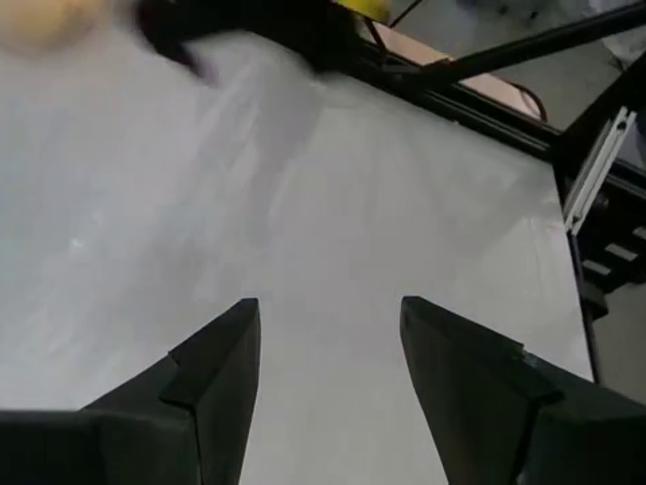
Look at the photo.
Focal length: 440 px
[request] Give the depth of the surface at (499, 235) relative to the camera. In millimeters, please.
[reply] roughly 469 millimeters
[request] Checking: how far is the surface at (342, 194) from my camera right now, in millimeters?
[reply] roughly 427 millimeters
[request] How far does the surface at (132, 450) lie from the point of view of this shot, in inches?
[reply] roughly 1.6 inches
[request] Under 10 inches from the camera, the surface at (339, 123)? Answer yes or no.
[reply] no
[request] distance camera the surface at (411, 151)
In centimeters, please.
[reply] roughly 50.6 centimeters
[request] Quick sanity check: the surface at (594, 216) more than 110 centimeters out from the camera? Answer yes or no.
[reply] no
